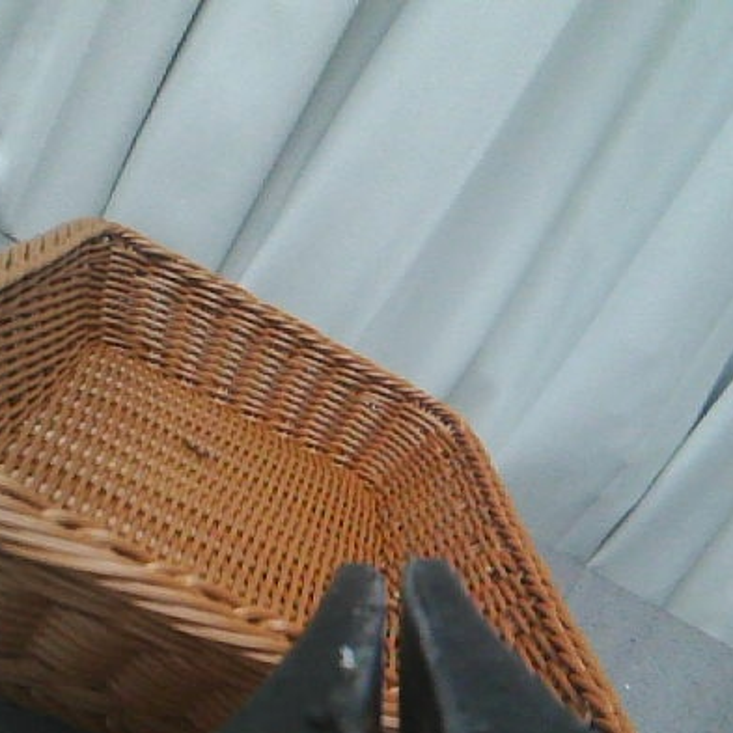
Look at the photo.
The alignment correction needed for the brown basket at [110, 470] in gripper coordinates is 105 millimetres to the left and 75 millimetres down.
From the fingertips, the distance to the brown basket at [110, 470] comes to 263 millimetres.
